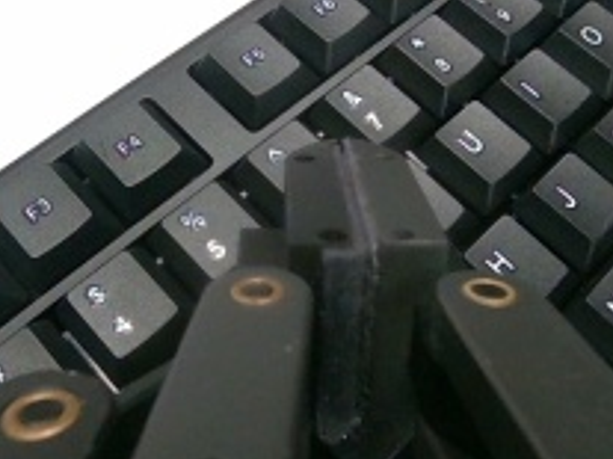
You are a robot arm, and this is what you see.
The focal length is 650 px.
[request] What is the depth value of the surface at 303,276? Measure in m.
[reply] 0.082
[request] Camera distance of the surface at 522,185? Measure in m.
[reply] 0.118
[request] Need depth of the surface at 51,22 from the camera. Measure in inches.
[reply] 5.9
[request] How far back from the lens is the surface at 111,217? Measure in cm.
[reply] 10.9
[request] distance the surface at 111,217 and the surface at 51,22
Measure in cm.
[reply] 6.8
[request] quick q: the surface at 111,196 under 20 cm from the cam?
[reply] Yes.
